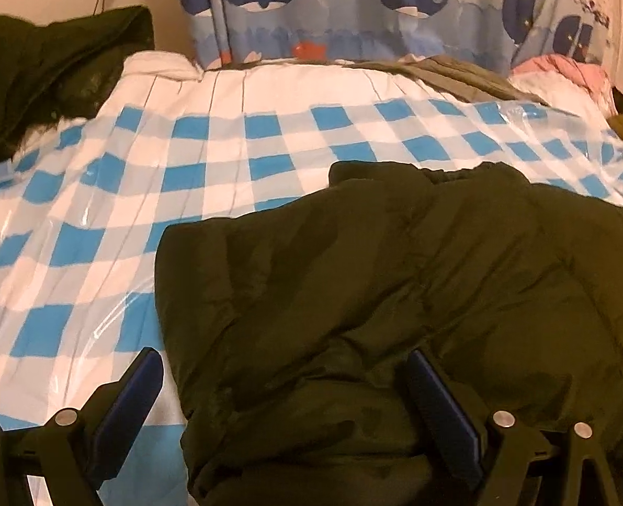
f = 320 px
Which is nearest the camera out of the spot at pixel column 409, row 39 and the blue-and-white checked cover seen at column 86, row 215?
blue-and-white checked cover seen at column 86, row 215
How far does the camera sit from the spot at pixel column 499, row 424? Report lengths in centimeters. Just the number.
7
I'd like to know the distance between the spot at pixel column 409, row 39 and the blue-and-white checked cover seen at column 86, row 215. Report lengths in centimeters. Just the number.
83
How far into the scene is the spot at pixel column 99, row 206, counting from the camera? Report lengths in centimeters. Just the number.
30
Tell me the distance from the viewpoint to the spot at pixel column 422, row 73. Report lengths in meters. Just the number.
0.59
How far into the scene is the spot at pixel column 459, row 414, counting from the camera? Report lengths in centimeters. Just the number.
8
